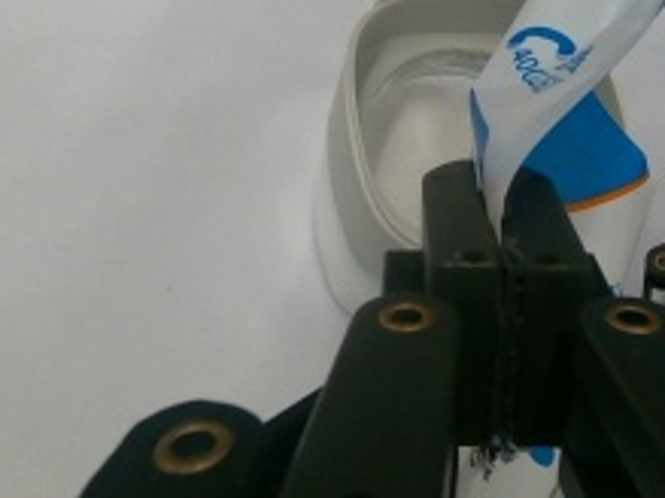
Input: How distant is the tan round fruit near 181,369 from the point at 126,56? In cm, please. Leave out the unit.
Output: not in frame
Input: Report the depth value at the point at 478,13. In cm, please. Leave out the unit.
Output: 18.1
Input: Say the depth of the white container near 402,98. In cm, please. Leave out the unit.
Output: 20.2
